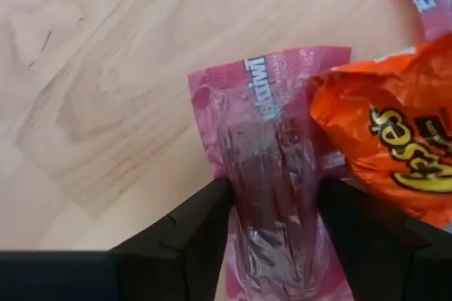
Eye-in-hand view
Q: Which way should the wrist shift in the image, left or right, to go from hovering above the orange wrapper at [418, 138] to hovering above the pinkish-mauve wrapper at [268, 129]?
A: left
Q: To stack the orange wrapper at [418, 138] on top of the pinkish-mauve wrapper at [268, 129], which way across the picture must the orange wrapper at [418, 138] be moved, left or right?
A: left
